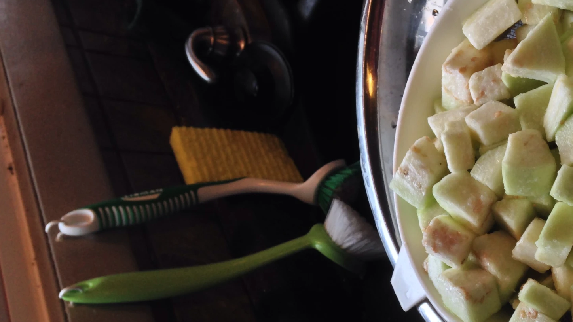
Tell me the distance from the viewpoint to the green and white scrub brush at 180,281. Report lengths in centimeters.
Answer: 56.2
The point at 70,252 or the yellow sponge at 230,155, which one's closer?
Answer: point at 70,252
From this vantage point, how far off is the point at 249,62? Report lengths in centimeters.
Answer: 64.2
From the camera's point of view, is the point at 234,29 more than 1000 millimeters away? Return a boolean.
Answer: False
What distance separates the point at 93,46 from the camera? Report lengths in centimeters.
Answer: 72.2
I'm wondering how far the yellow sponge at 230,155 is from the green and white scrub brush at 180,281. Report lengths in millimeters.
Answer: 139
